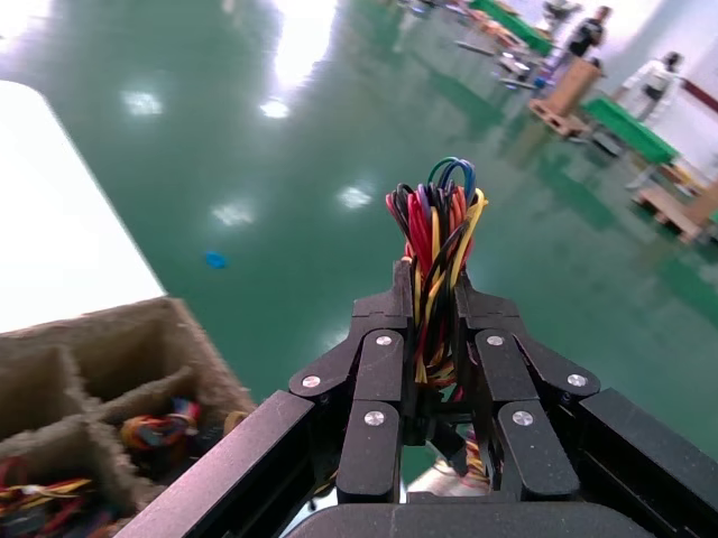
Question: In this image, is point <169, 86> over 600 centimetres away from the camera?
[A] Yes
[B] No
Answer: [B] No

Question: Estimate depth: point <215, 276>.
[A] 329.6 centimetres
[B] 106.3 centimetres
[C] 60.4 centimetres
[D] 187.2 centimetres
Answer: [D] 187.2 centimetres

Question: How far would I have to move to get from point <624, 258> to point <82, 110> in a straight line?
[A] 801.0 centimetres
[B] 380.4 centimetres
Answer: [B] 380.4 centimetres

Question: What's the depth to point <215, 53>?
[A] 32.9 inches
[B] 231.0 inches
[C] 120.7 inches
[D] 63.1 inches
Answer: [C] 120.7 inches

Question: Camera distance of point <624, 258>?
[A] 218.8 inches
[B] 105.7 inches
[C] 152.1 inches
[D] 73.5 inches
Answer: [C] 152.1 inches

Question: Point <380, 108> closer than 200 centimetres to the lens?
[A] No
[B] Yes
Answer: [A] No

